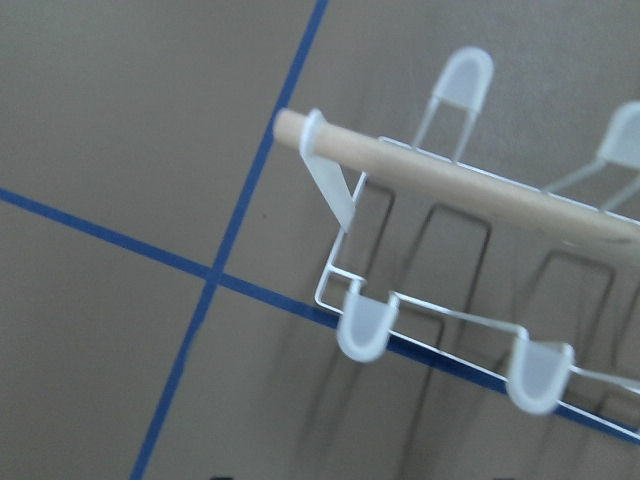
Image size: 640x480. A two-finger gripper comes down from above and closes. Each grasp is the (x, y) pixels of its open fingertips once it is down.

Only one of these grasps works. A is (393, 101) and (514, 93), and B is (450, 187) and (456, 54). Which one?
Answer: A

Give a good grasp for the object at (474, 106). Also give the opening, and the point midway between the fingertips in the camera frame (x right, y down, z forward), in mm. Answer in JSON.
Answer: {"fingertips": [[412, 102], [501, 118]], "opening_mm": 42, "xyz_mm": [64, -61, 218]}

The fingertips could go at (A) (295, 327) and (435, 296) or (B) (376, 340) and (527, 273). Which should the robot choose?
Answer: A

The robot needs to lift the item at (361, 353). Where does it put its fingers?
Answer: [[319, 311], [411, 344]]

